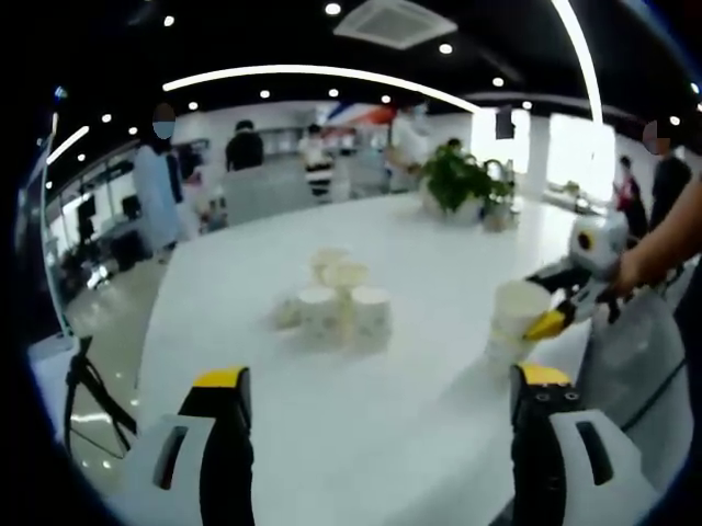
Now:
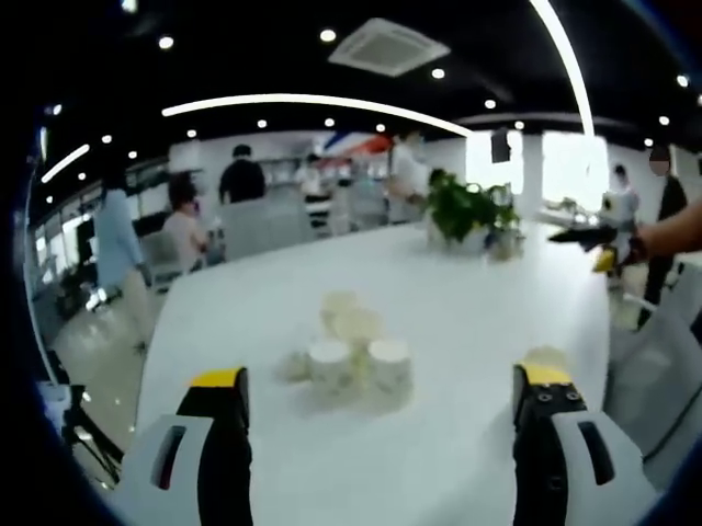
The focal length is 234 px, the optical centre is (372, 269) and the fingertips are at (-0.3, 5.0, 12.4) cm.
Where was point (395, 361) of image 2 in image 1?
[373, 303]
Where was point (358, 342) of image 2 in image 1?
[343, 289]
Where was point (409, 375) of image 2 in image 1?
[389, 319]
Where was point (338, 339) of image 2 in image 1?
[326, 286]
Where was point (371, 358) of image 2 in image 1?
[353, 301]
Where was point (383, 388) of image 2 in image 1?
[364, 330]
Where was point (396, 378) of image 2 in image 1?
[375, 321]
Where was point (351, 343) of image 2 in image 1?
[337, 290]
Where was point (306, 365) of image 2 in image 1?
[297, 310]
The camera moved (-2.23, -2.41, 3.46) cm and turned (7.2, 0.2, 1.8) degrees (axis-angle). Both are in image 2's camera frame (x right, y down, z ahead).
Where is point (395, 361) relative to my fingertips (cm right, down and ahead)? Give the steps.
Same point in image 1: (373, 303)
Lens distortion: too large to triangulate
Depth by eye ≈ 24.2 cm
Right of the camera ≈ 2.5 cm
Down from the camera ≈ 10.1 cm
Offset = (right, down, depth) - fingertips = (2.5, 10.1, 24.2) - (-0.3, 5.0, 12.4) = (2.8, 5.1, 11.8) cm
Between the fingers? no
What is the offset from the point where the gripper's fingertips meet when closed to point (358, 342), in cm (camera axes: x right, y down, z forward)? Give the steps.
Same point in image 1: (343, 289)
Lens distortion: too large to triangulate
Depth by eye ≈ 27.8 cm
Right of the camera ≈ -1.8 cm
Down from the camera ≈ 9.0 cm
Offset = (right, down, depth) - fingertips = (-1.8, 9.0, 27.8) - (-0.3, 5.0, 12.4) = (-1.5, 4.0, 15.4) cm
Between the fingers? no
